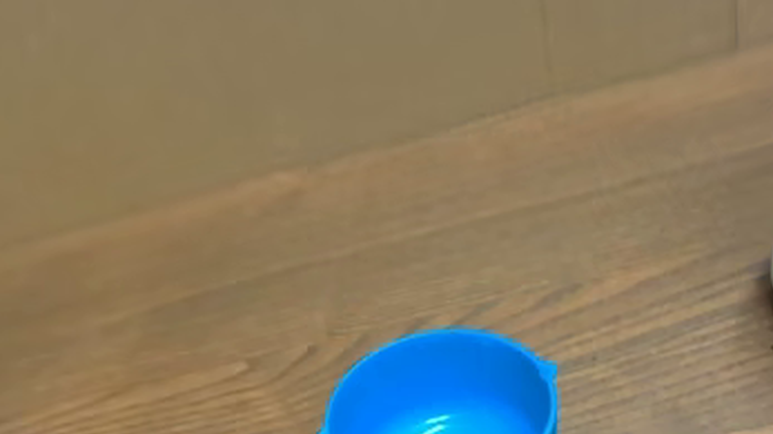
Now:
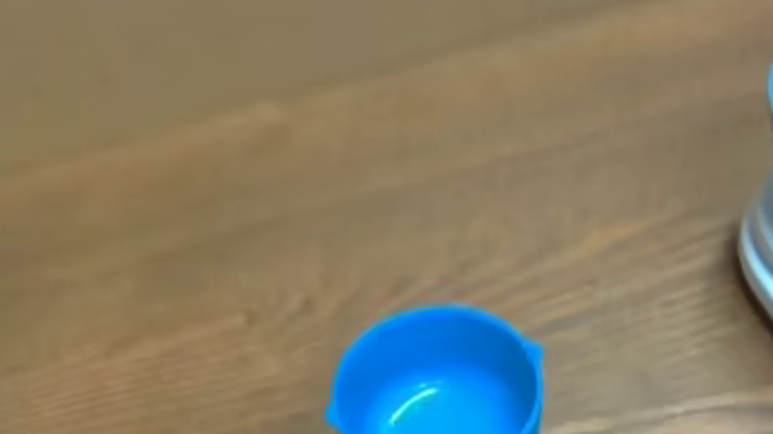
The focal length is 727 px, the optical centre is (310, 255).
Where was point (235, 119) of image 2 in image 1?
[250, 187]
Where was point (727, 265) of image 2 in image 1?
[761, 300]
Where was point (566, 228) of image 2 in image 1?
[586, 271]
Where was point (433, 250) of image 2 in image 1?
[445, 296]
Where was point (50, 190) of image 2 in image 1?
[63, 255]
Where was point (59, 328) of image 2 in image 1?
[54, 379]
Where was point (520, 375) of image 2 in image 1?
[531, 394]
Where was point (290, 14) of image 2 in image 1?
[306, 84]
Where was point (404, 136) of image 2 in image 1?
[418, 196]
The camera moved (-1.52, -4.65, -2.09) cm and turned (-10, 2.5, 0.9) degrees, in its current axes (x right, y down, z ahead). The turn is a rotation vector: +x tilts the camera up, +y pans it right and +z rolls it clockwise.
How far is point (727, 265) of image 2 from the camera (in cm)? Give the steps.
Same point in image 1: (761, 300)
Lens distortion: small
With the camera's turn undone = (761, 300) rotated by (10, -2.5, -0.9) degrees = (720, 166)
Shift in y = 166 − 265 = -99 px
Pixels from centre = 166 − 255 = -89 px
Depth = (focal length × move down − pixels from centre × move ahead) / shift = (727 × (-4.65) − (-89) × (-2.09)) / (-99) = (-3380.55 − 186.01) / (-99) = -3566.56 / (-99) = 36.0 cm
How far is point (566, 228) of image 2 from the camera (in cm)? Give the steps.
Same point in image 1: (586, 271)
Lens distortion: small
With the camera's turn undone = (586, 271) rotated by (10, -2.5, -0.9) degrees = (552, 140)
Shift in y = 140 − 228 = -88 px
Pixels from centre = 140 − 255 = -115 px
Depth = (focal length × move down − pixels from centre × move ahead) / shift = (727 × (-4.65) − (-115) × (-2.09)) / (-88) = (-3380.55 − 240.35) / (-88) = -3620.9 / (-88) = 41.1 cm
